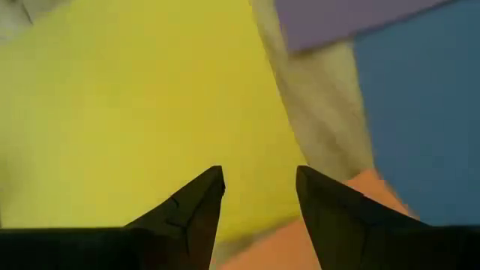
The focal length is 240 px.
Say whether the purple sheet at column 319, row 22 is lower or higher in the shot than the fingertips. higher
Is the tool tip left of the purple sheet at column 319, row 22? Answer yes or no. yes
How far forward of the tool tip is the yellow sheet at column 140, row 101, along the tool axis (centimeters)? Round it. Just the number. 11
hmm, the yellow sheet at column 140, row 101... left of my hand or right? left
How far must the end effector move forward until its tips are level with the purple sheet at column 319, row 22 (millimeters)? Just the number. 83
